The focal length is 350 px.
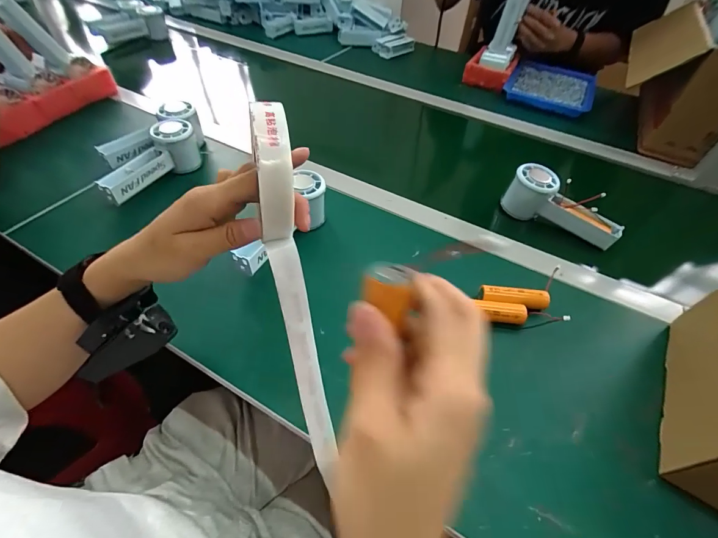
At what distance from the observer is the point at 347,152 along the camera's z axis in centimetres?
124.8

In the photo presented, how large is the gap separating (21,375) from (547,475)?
1.466 feet

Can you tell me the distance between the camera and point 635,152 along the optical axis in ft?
2.04

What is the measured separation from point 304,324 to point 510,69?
78.6cm

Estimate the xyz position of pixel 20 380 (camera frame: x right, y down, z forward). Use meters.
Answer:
(-0.282, 0.093, 0.289)

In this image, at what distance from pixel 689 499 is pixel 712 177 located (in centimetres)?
53.7

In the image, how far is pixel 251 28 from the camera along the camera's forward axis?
0.93 meters

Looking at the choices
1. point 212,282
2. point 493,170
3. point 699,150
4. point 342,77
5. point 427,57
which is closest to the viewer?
point 212,282

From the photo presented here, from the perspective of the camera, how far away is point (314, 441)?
28.9 centimetres

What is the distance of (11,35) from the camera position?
539 millimetres

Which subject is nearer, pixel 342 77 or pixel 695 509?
pixel 695 509

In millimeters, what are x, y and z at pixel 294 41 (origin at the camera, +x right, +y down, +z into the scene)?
(-170, -602, 916)

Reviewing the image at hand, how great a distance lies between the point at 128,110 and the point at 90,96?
61 mm

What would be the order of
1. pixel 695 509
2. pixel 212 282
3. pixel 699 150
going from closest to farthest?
pixel 695 509 < pixel 212 282 < pixel 699 150

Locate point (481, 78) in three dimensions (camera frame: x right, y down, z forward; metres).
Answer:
(0.267, -0.416, 0.756)

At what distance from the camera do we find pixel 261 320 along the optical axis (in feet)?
1.26

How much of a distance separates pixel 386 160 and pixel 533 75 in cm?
52.3

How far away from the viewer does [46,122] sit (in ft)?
1.84

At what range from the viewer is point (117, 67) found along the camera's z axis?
0.82 meters

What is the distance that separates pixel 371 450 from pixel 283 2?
112.4cm

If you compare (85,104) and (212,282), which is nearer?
(212,282)

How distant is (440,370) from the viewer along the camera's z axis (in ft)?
0.44

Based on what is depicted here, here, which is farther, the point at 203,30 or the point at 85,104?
the point at 203,30
